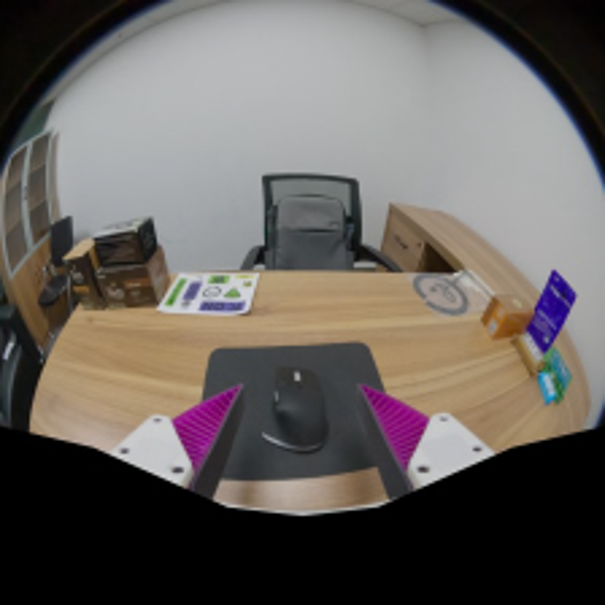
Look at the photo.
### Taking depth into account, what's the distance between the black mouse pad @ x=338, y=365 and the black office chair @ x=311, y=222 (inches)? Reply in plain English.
Roughly 26 in.

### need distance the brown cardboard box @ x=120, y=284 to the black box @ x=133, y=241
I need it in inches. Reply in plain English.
Best guess: 4 in.

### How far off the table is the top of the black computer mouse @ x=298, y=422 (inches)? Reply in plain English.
It reaches 2 in.

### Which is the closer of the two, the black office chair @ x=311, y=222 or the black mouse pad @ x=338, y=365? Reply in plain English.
The black mouse pad.

